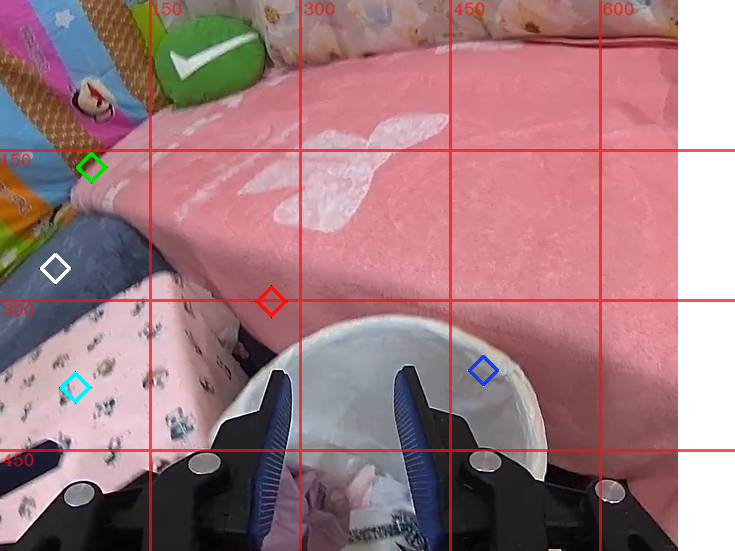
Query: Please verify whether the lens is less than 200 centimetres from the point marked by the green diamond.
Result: Yep
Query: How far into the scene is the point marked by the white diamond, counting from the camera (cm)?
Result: About 80.5 centimetres
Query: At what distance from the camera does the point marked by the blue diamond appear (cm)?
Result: About 29.6 centimetres
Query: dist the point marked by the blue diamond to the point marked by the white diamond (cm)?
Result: About 91.4 centimetres
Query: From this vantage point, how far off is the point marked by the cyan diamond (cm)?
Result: About 43.6 centimetres
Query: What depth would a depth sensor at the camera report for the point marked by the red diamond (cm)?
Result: About 52.0 centimetres
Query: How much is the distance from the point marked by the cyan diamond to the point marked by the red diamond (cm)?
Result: About 27.8 centimetres
